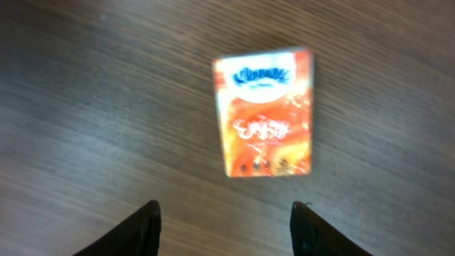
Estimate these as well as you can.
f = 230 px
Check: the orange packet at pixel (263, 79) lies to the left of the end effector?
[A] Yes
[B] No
B

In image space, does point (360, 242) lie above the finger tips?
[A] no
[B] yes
A

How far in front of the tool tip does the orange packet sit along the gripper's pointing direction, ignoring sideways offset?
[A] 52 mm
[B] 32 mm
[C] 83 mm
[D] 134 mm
A

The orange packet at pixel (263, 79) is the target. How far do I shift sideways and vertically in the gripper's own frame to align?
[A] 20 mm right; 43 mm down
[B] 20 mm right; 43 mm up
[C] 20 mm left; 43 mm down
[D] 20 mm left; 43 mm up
B

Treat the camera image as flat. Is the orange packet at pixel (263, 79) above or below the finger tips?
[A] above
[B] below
A

